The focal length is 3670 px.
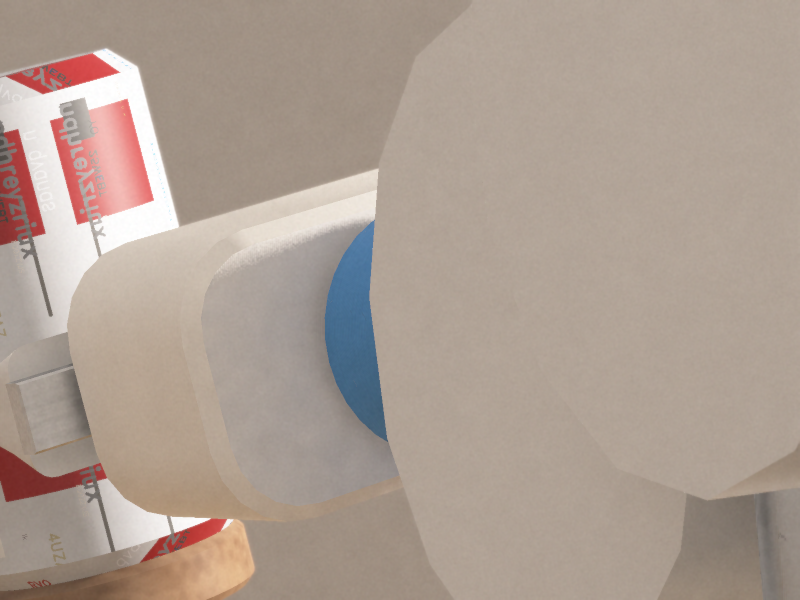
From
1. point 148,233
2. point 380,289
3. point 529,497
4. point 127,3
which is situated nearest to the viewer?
point 529,497

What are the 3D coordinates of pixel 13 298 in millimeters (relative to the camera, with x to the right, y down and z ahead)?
(-88, 0, 840)

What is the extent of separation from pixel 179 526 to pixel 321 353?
154 mm

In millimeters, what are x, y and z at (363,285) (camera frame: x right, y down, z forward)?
(-7, -3, 695)

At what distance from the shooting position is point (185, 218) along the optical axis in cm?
382.8

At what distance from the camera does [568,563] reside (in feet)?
1.873

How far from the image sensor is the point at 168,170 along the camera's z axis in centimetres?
382.4

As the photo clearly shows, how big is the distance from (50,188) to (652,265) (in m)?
0.364

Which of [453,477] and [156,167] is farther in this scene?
[156,167]

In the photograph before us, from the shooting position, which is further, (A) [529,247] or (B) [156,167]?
(B) [156,167]

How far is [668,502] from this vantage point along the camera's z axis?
0.541m

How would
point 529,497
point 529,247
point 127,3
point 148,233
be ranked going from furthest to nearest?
point 127,3 → point 148,233 → point 529,497 → point 529,247

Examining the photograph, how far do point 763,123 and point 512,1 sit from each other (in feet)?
0.224

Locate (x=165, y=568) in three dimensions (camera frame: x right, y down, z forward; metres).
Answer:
(-0.054, 0.062, 0.853)

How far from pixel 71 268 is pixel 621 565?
1.015 ft

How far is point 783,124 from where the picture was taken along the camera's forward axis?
0.461 m

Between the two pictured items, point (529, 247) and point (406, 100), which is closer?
point (529, 247)

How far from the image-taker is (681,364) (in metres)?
0.490

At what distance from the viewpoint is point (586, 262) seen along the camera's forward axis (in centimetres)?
51.1

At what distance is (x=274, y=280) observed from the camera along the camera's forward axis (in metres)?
0.704

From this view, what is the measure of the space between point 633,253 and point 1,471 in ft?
1.220

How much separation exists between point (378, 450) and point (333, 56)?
10.069ft

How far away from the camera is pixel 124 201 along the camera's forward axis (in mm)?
850
